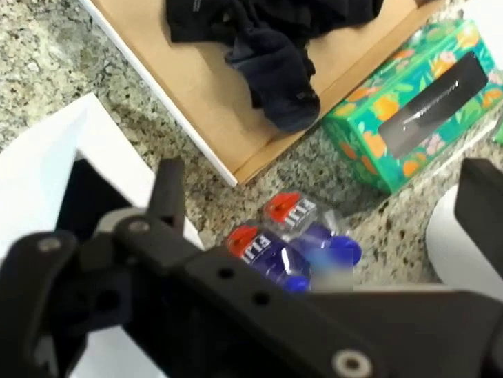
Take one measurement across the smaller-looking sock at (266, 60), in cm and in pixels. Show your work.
Physical span ≈ 16.7 cm
Opposite edges: (235, 15), (311, 124)
Span in the image = √((311 - 235)² + (124 - 15)²) = 133 px
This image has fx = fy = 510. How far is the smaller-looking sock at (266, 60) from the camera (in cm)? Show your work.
Distance = focal length · physical span / span in the image = 510 · 16.7 / 133 = 64.0 cm
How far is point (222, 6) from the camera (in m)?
0.632
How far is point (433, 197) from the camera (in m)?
0.644
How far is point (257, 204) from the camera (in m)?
0.696
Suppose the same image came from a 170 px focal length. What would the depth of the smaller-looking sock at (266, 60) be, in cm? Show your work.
Distance = focal length · physical span / span in the image = 170 · 16.7 / 133 = 21.3 cm
